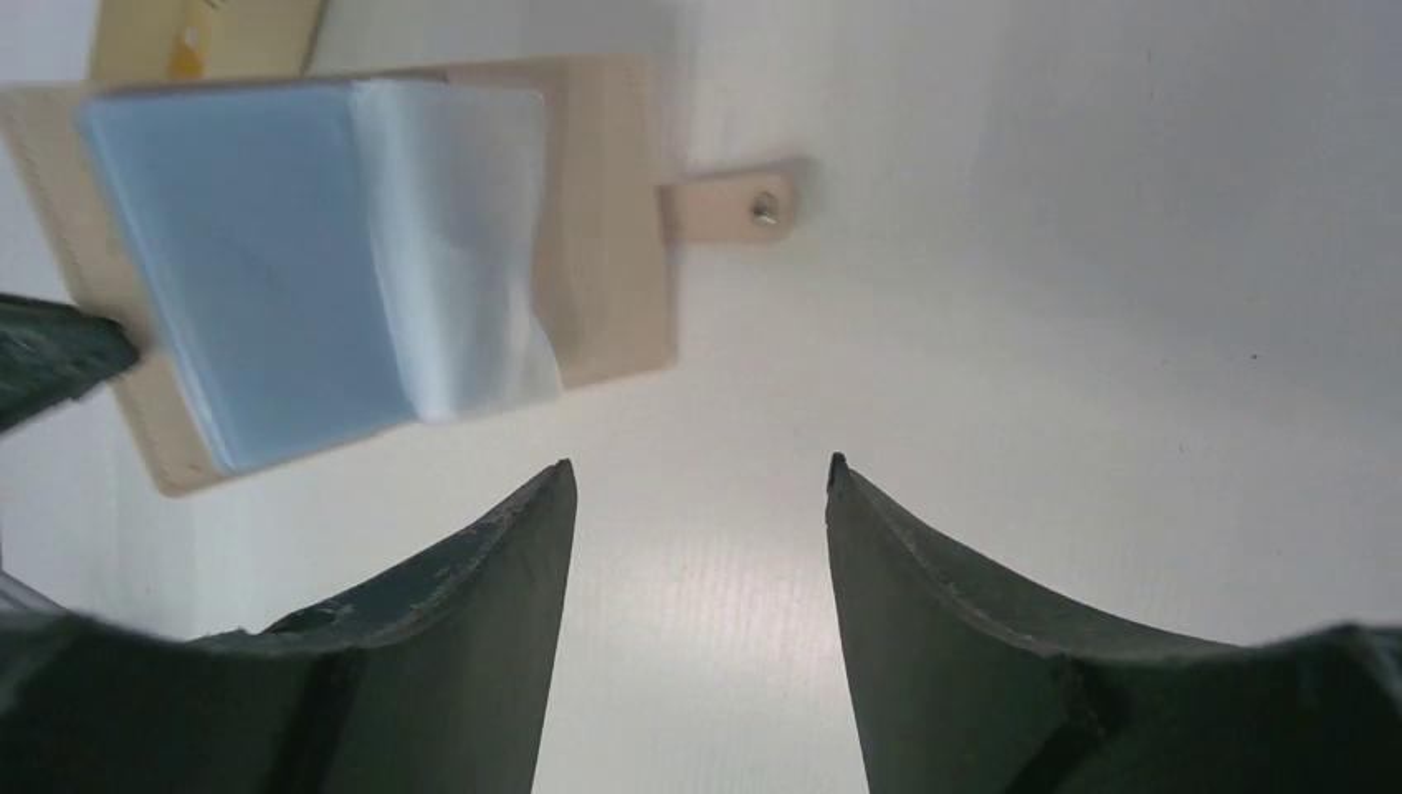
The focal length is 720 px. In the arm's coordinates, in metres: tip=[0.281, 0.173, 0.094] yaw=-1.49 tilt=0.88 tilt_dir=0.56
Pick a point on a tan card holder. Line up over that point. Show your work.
Tan card holder: pixel (610, 215)
Spot straight below the gripper: (837, 418)
Error right in the image ≈ -0.071 m
Error up in the image ≈ 0.064 m
Image right, in the arm's axes = (cos(yaw), sin(yaw)) = (cos(-1.49), sin(-1.49)) = (0.081, -0.997)
Image up, in the arm's axes = (-sin(yaw), cos(yaw)) = (0.997, 0.081)
Move = error right × image right + error up × image up = -0.071 × (0.081, -0.997) + 0.064 × (0.997, 0.081) = (0.058, 0.076) m
New position = tip + move = (0.281, 0.173) + (0.058, 0.076) = (0.339, 0.249) m
Distance to move = √(0.058² + 0.076²) = 0.096 m
Lined up before moving (within 0.02 m)? 0.096 ≥ 0.02, so no
